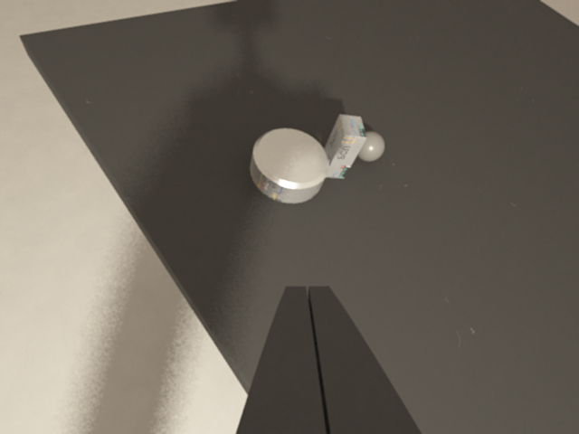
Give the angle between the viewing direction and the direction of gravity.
34 deg

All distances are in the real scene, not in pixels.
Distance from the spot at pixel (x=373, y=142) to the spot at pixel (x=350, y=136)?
6.8 cm

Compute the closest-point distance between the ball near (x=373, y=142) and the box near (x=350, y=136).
1.8 cm

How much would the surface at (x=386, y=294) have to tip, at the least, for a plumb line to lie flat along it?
90 deg

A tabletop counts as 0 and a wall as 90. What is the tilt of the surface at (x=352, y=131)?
1 deg

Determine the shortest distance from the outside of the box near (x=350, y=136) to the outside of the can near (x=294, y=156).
0.4 cm

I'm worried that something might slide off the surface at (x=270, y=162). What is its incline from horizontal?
0 deg

